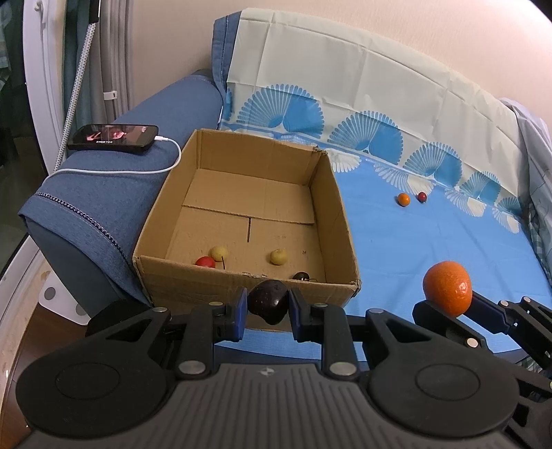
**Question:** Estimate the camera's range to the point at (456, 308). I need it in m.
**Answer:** 0.120 meters or so.

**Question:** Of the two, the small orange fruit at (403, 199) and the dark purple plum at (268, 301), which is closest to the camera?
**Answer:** The dark purple plum is nearer the lens.

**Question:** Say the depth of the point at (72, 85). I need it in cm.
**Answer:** 58.1 centimeters, roughly.

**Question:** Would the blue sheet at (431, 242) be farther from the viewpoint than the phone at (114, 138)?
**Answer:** yes

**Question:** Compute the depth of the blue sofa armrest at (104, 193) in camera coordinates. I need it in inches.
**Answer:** Maybe 11.5 inches.

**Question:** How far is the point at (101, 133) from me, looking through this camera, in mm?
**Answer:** Close to 352 millimeters.

